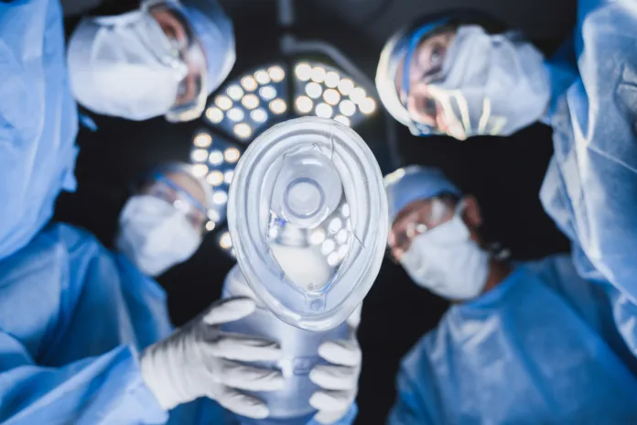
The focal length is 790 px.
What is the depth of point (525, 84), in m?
1.037
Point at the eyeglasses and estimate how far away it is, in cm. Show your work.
Location: (416, 225)
Opposite edges: (386, 253), (448, 202)
Size in the image = √((448 − 386)² + (253 − 202)²) = 80 px
Real size ≈ 11.7 cm
Depth = focal length × real size ÷ size in the image = 790 × 11.7 ÷ 80 = 115.5 cm
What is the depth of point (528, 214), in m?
1.335
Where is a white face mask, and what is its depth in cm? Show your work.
Location: (124, 67)
Opposite edges: (72, 35), (176, 99)
Size in the image = √((176 − 72)² + (99 − 35)²) = 122 px
Real size ≈ 15.8 cm
Depth = focal length × real size ÷ size in the image = 790 × 15.8 ÷ 122 = 102.3 cm
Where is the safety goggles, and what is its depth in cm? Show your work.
Location: (424, 79)
Opposite edges: (417, 135), (423, 26)
Size in the image = √((423 − 417)² + (135 − 26)²) = 109 px
Real size ≈ 14.6 cm
Depth = focal length × real size ÷ size in the image = 790 × 14.6 ÷ 109 = 105.8 cm
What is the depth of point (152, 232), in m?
1.133
